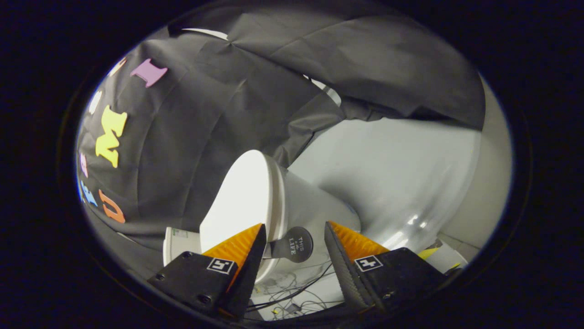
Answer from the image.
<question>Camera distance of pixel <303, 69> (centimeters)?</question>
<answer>Approximately 51.2 cm.</answer>
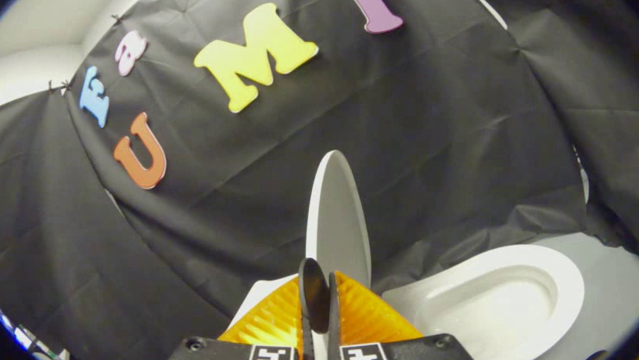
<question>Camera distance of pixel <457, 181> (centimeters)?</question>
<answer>Approximately 92.6 cm.</answer>
